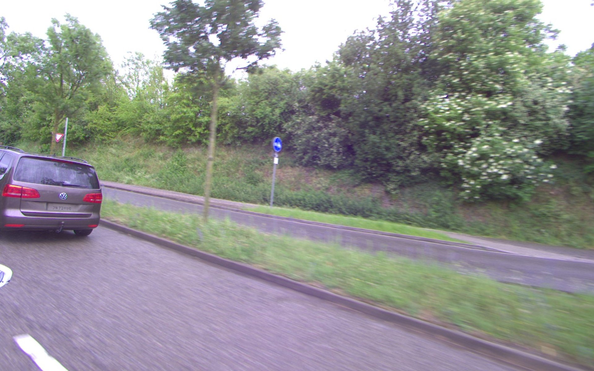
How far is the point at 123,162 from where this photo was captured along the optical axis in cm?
2426

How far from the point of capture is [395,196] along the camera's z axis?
1475 cm

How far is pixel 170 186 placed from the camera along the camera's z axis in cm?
1991

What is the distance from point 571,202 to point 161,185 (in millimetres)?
21697

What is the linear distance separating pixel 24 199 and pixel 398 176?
535 inches

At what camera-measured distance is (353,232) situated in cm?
1037

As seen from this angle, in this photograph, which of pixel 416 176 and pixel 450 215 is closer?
pixel 450 215

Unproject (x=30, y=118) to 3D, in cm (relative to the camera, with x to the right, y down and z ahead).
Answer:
(-2809, -762, 3196)

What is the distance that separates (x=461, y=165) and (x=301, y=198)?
7414 millimetres

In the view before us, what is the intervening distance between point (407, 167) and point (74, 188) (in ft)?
42.1

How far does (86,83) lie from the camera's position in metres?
11.9

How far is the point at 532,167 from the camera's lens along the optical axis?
1217cm

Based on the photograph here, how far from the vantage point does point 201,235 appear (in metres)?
6.58

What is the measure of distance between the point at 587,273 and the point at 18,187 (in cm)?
1163

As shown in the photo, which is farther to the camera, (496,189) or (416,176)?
(416,176)

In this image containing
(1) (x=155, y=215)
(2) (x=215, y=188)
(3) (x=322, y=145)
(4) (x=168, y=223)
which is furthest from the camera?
(2) (x=215, y=188)

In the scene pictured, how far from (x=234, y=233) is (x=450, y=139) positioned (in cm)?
1109

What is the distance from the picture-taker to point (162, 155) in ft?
75.7

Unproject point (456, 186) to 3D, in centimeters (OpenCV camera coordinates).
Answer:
(718, -33, 1389)

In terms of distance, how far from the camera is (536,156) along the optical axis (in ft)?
37.2

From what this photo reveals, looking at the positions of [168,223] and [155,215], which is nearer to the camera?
[168,223]

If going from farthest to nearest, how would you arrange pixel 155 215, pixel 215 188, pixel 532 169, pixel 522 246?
1. pixel 215 188
2. pixel 532 169
3. pixel 522 246
4. pixel 155 215

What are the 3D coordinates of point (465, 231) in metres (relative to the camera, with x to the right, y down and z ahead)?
(6.69, 1.45, 12.24)
